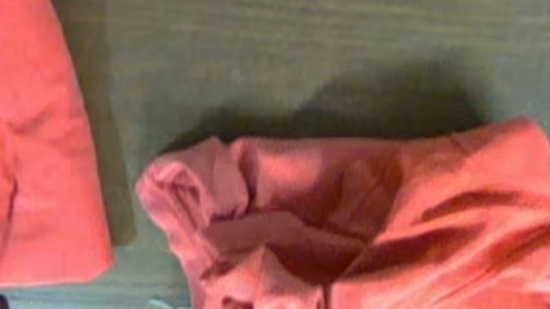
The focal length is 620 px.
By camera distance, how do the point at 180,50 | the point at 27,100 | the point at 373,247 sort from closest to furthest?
the point at 373,247
the point at 27,100
the point at 180,50

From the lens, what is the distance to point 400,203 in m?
0.306

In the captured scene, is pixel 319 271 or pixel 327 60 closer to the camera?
pixel 319 271

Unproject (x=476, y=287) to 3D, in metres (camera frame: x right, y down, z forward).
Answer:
(0.102, 0.067, 0.313)

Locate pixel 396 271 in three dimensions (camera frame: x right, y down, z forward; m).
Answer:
(0.057, 0.055, 0.294)

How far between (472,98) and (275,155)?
0.117 m

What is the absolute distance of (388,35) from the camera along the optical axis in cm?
34.6

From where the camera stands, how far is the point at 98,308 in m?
0.384

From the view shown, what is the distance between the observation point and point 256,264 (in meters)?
0.299

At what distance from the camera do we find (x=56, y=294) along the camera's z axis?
15.14 inches

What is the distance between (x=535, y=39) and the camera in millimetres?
339

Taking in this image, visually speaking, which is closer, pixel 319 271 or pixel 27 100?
pixel 319 271

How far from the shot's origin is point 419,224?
30.5 centimetres

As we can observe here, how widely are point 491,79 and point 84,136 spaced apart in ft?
0.759

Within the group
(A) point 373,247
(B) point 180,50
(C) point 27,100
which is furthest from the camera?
(B) point 180,50

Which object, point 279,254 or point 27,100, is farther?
point 27,100

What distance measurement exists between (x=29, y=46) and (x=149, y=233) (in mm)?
126

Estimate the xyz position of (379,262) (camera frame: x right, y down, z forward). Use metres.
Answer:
(0.051, 0.052, 0.306)

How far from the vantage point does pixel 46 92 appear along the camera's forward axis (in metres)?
0.338

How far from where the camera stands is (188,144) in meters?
0.364

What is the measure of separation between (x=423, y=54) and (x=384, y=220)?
3.93 inches

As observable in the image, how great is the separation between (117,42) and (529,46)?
9.28 inches

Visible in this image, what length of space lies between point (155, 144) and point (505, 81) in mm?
204
